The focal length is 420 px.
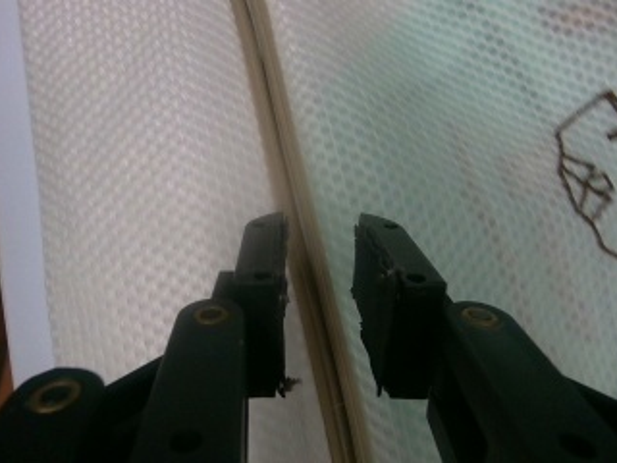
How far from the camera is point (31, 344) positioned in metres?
0.126

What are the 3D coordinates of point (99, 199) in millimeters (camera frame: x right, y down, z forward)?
(-71, -11, 137)

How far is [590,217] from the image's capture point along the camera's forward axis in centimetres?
14.7

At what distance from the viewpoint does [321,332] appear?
133mm

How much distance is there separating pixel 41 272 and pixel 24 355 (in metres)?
0.026

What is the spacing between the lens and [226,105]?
0.488 feet

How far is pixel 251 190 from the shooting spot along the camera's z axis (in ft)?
0.472

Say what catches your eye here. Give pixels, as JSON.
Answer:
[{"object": "zipper band", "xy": [276, 116]}]

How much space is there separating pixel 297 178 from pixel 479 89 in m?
0.074

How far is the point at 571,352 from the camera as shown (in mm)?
134

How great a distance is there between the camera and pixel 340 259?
0.407 ft

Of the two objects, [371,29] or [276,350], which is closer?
[276,350]

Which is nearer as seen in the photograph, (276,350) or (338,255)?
(276,350)

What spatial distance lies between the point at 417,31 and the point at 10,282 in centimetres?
16.8

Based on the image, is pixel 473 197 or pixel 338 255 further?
pixel 473 197

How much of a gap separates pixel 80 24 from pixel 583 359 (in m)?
0.203

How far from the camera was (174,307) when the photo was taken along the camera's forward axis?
0.119 meters

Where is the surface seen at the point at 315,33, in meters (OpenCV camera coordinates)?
(0.002, -0.073, 0.154)
